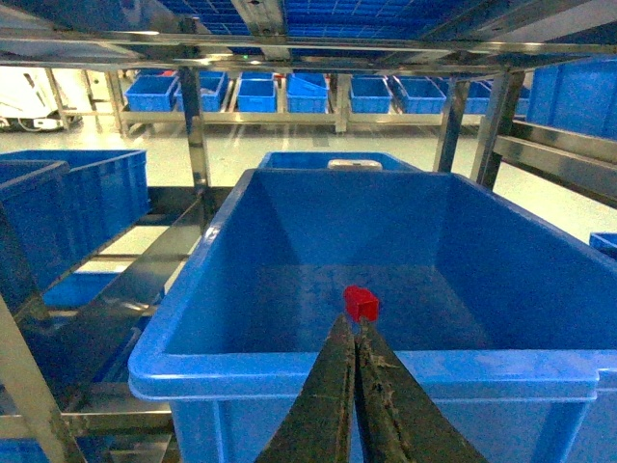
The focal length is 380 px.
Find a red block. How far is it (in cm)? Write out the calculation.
Position in the image: (362, 303)
Endpoints: (345, 303), (379, 303)
Size in pixels = 379 - 345 = 34 px
Actual size ≈ 4.9 cm
Depth = focal length × actual size / size in pixels = 380 × 4.9 / 34 = 54.8 cm
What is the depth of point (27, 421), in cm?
37.3
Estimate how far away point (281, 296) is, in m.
0.586
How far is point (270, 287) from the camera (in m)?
0.603
